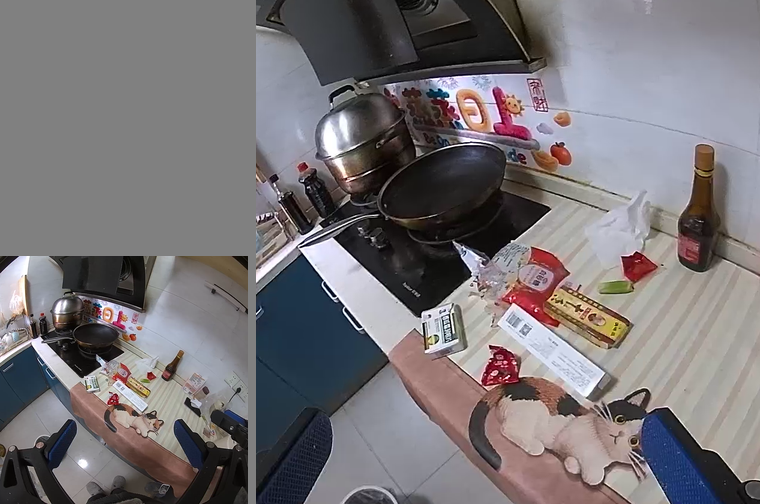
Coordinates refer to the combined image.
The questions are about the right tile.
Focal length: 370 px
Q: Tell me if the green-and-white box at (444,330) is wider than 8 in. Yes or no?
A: No
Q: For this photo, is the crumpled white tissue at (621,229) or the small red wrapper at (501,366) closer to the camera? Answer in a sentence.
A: Of the crumpled white tissue at (621,229) and the small red wrapper at (501,366), the shallower in depth is the small red wrapper.
